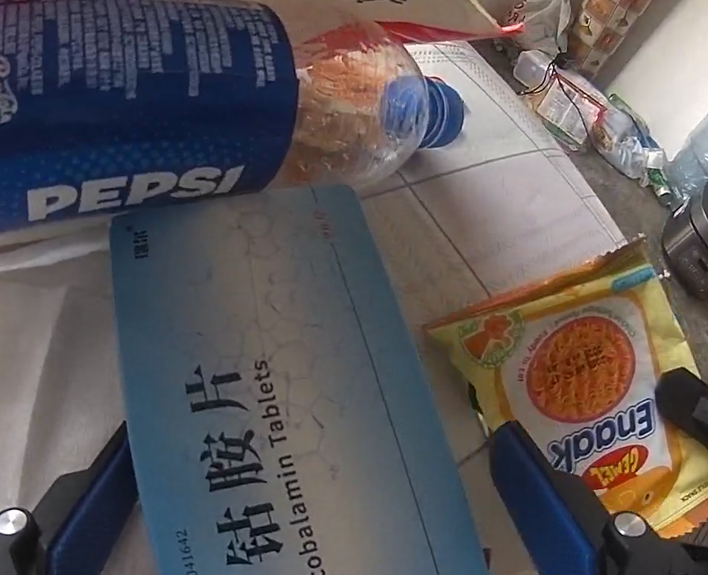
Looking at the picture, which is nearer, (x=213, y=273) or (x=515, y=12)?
(x=213, y=273)

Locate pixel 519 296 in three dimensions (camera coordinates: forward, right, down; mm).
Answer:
(147, 56, 3)

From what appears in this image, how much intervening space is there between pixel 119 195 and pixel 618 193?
1299 millimetres

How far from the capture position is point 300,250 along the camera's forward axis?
13.5 cm

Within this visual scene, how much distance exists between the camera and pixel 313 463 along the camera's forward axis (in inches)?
4.13

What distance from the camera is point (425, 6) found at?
0.13 metres

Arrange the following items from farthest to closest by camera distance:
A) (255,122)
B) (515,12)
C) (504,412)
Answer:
1. (515,12)
2. (504,412)
3. (255,122)

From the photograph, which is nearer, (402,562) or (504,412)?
(402,562)

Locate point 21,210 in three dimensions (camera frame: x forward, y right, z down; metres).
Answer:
(0.090, -0.081, -0.020)

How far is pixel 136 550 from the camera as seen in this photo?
3.84 inches

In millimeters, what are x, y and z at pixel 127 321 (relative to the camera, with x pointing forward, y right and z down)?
(110, -59, 9)

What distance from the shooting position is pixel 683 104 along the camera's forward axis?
1181 millimetres

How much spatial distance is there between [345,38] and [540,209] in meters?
0.12

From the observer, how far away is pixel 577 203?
0.22 metres

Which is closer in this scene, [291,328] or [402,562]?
[402,562]

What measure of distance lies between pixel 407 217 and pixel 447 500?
0.11m

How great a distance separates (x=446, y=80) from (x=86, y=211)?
210 mm

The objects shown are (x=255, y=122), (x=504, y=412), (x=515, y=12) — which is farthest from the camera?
(x=515, y=12)

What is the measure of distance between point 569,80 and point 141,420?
1424mm

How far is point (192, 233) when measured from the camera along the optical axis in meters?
0.13

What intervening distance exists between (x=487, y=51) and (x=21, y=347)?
1517 mm

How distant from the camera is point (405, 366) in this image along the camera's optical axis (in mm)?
124

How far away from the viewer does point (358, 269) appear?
0.449ft
